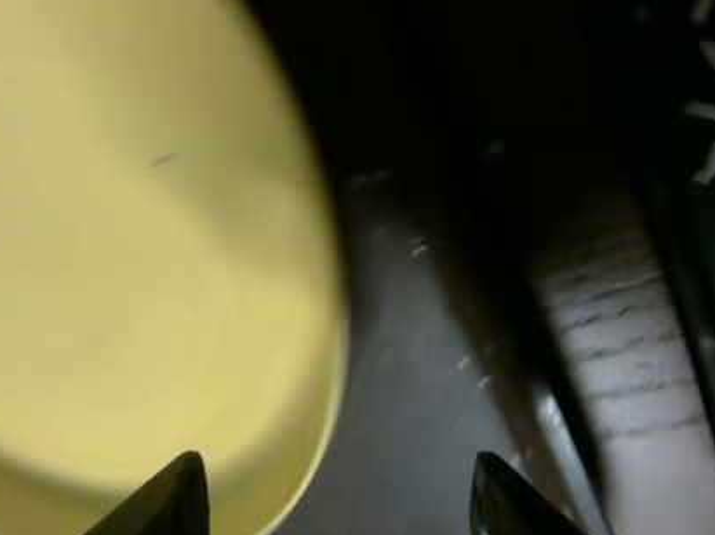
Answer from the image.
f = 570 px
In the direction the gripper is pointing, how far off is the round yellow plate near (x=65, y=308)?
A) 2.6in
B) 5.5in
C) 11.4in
A
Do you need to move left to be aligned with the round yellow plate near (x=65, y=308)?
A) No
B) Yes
B
